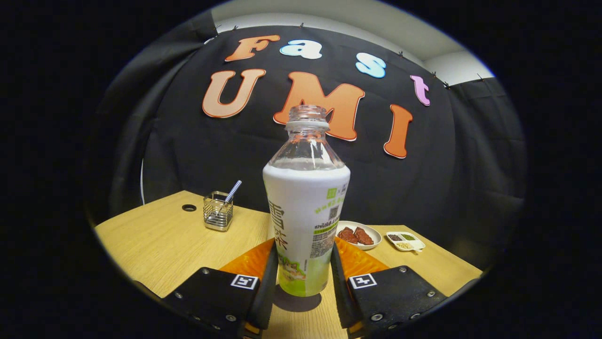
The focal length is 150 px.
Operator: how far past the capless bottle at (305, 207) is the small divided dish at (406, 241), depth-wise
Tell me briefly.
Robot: Estimated 34 centimetres.
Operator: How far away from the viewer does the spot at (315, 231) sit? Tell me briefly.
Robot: It's about 9 centimetres away.
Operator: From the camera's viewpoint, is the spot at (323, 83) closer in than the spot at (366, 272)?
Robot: no
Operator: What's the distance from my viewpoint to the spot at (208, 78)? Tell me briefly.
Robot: I'd say 50 centimetres.
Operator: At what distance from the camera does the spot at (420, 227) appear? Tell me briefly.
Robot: Roughly 78 centimetres.
